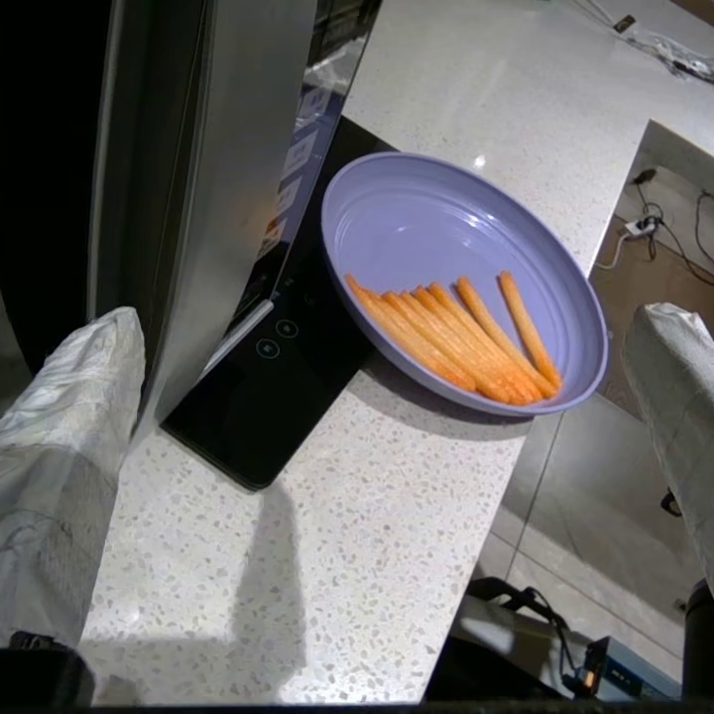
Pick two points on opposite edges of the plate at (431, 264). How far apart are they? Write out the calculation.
True size ≈ 19.1 cm
Endpoints: (328, 185), (593, 389)
Apparent size = sqrt((593 - 328)^2 + (389 - 185)^2) = 334 px
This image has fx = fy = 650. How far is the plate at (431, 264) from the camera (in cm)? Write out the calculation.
Distance from the camera = focal length * true size / apparent size = 650 * 19.1 / 334 = 37.2 cm
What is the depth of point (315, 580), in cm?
26.7
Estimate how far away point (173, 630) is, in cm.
23.8
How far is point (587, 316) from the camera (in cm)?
41.0
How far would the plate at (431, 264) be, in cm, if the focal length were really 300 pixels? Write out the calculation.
Distance from the camera = focal length * true size / apparent size = 300 * 19.1 / 334 = 17.2 cm
